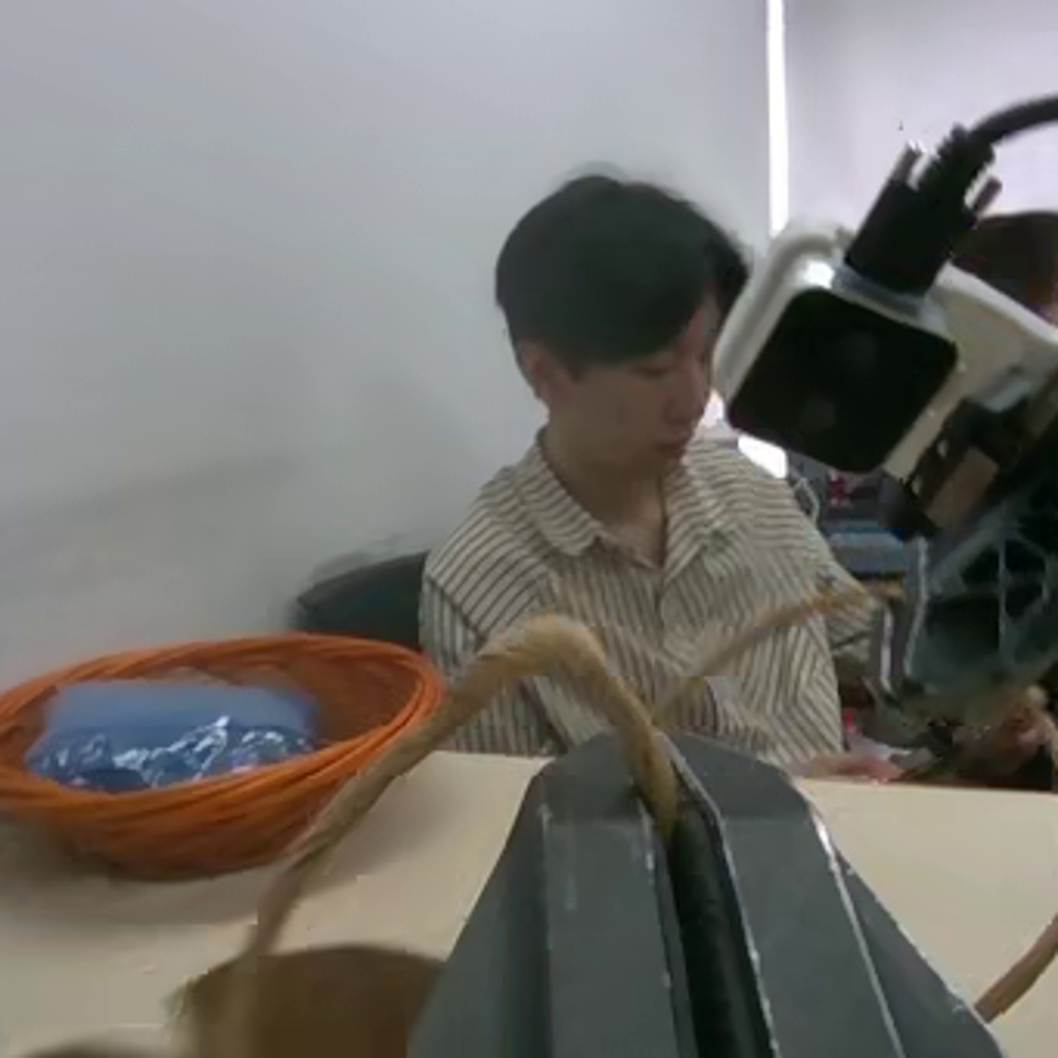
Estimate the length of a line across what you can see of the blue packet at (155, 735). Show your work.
Real size: about 16.1 cm
Endpoints: (41, 735), (314, 735)
Apparent size = 314 - 41 = 273 px
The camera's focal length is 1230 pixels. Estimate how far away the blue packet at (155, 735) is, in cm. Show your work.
Distance from the camera = focal length * real size / apparent size = 1230 * 16.1 / 273 = 72.5 cm
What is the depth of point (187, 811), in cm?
64.8
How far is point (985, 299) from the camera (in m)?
0.277
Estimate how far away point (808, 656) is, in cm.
106.8
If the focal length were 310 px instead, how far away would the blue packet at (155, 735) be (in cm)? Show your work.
Distance from the camera = focal length * real size / apparent size = 310 * 16.1 / 273 = 18.3 cm
